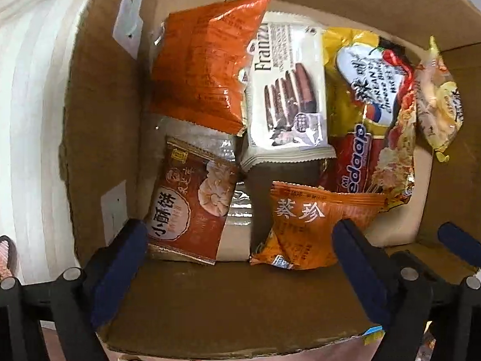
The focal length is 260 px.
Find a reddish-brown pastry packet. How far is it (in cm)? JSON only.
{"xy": [192, 204], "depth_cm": 18.5}
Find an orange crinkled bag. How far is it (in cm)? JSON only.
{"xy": [204, 67], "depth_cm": 13.8}
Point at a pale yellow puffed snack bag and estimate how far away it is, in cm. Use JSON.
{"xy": [439, 100], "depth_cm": 18.7}
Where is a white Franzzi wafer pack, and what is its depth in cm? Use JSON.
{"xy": [287, 92], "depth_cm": 17.4}
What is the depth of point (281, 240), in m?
0.173
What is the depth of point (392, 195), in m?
0.195
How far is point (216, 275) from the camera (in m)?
0.187
